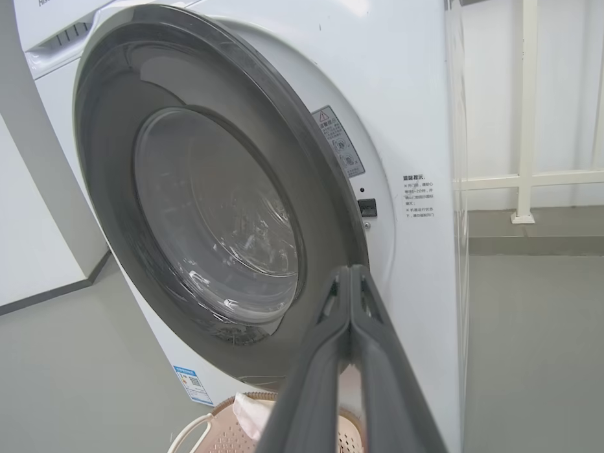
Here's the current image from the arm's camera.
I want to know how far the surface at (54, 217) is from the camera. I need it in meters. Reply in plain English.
The distance from the camera to the surface at (54, 217) is 1.682 m.
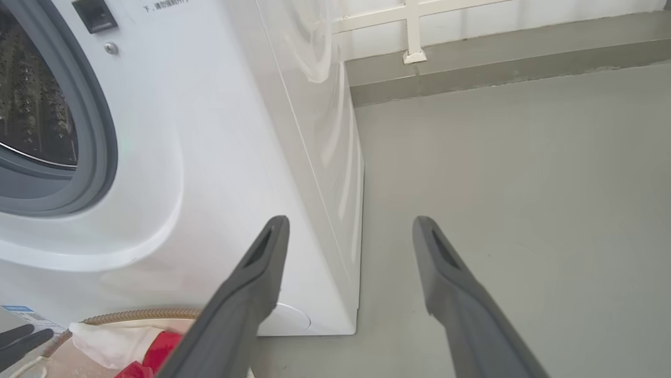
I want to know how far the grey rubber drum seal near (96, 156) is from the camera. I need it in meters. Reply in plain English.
The distance from the camera to the grey rubber drum seal near (96, 156) is 0.288 m.
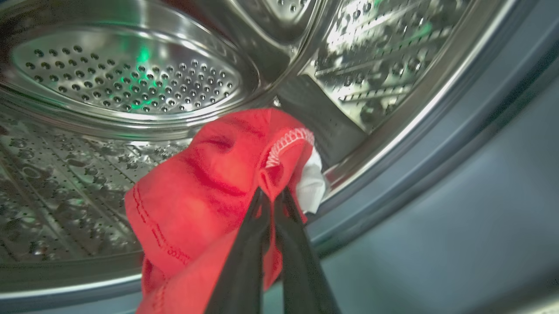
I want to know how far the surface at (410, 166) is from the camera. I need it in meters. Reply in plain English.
The distance from the camera to the surface at (410, 166) is 0.131 m.
